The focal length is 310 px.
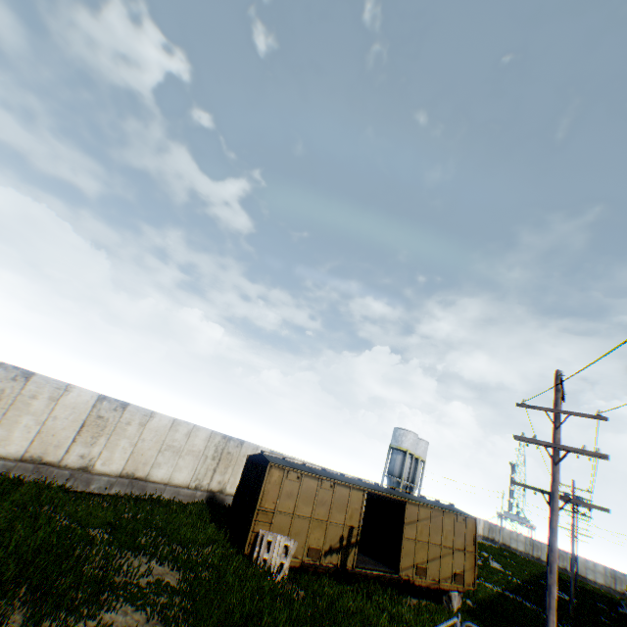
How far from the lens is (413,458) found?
5262cm

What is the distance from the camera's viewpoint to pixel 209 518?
47.8 ft

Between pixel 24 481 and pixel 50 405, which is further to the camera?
pixel 50 405

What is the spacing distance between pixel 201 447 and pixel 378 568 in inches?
406

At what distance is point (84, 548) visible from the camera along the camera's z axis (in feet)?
27.8

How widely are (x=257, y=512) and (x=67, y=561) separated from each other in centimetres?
651

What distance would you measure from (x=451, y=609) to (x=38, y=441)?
1979cm

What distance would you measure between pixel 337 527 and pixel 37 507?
11.0 meters

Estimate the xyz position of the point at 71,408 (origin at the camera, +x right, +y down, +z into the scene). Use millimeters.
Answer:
(-9674, 3772, 12508)

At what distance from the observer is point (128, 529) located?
11055 millimetres

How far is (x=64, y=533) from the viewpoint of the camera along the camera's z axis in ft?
28.4

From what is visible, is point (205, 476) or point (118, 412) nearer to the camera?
point (118, 412)

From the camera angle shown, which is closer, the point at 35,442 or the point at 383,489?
the point at 35,442

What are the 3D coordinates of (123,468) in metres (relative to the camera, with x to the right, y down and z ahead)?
(-8.43, 6.91, 13.95)

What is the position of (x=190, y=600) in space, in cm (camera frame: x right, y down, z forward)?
(-328, 763, 835)

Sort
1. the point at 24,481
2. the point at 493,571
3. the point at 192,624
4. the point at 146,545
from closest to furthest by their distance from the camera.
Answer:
the point at 192,624, the point at 146,545, the point at 24,481, the point at 493,571

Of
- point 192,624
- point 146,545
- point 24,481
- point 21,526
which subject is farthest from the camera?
point 24,481

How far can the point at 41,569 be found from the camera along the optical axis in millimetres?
7285

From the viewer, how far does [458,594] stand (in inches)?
620

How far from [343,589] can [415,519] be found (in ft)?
18.4

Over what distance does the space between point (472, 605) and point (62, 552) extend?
1957 cm

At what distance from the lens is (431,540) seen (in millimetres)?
15820

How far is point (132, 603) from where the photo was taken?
751 cm
